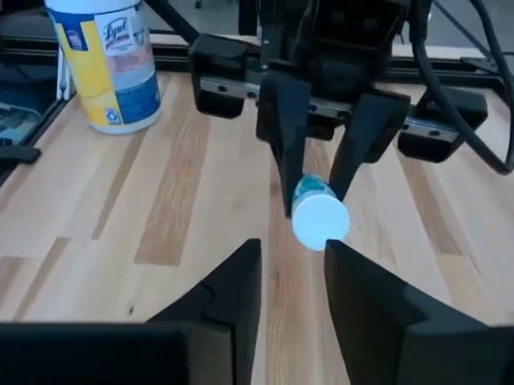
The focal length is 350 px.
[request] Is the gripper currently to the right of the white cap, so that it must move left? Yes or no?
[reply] No
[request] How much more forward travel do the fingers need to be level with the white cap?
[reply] The white cap: 32 mm.
